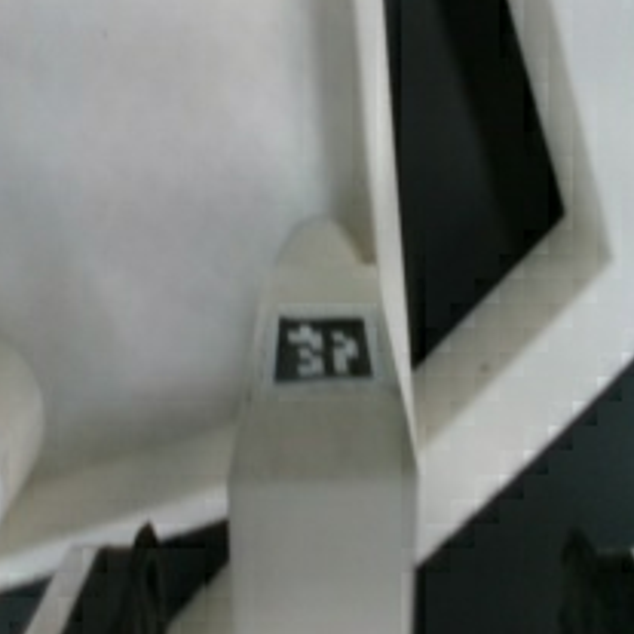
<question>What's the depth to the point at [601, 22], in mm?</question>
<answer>about 118 mm</answer>
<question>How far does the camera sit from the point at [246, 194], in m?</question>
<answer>about 0.154 m</answer>
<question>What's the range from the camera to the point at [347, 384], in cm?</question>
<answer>about 9.3 cm</answer>
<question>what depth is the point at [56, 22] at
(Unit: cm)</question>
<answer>about 14.1 cm</answer>
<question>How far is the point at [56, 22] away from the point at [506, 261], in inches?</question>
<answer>about 5.7 in</answer>
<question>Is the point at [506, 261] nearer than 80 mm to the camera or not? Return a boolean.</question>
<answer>false</answer>
